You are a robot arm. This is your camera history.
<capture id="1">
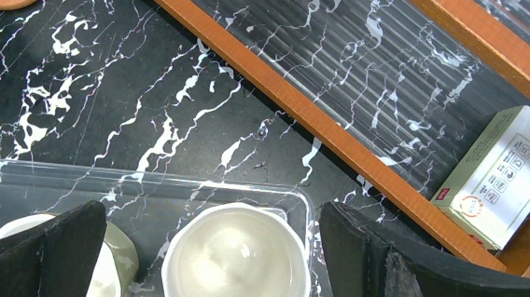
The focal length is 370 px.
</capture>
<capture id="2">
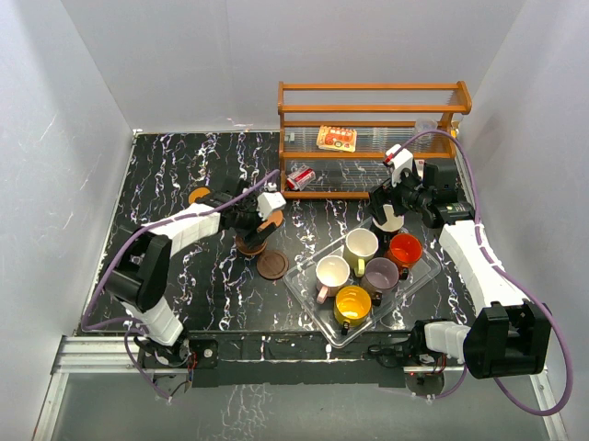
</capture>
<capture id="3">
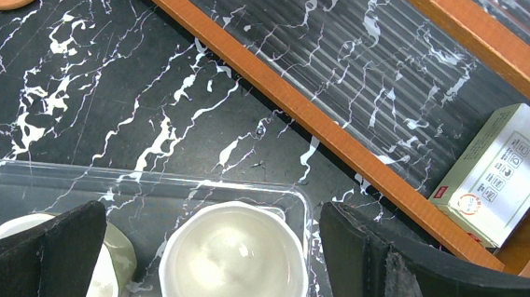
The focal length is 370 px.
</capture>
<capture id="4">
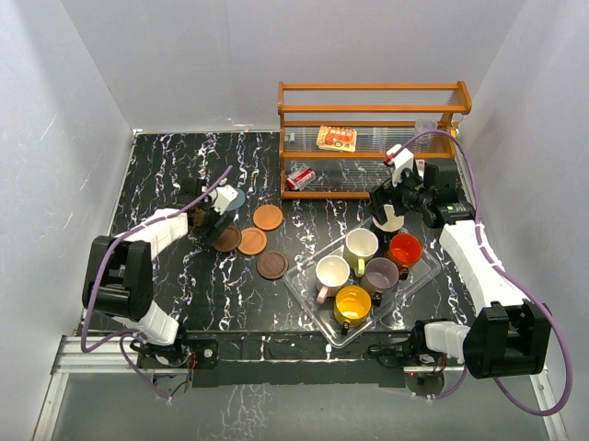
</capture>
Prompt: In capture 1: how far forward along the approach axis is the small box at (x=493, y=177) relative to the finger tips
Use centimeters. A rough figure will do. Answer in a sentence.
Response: That'd be 10 centimetres.

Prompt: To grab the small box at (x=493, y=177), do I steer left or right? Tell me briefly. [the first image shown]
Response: Right, that's it.

